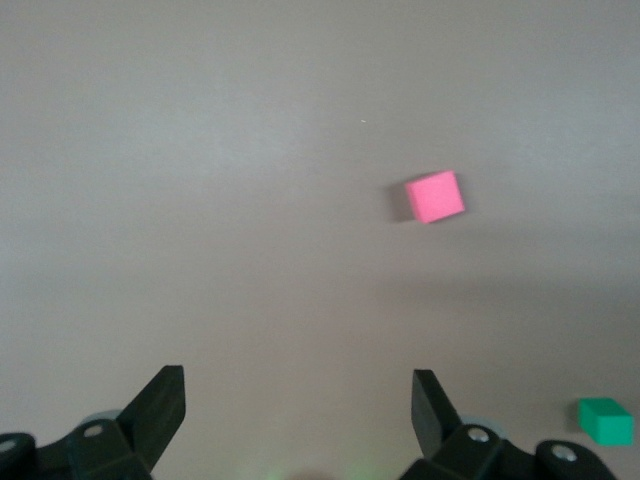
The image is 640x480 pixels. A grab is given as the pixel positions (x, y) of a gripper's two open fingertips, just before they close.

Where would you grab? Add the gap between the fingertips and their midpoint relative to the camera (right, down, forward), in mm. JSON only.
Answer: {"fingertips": [[405, 206], [459, 186]], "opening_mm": 84, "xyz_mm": [161, -71, 571]}

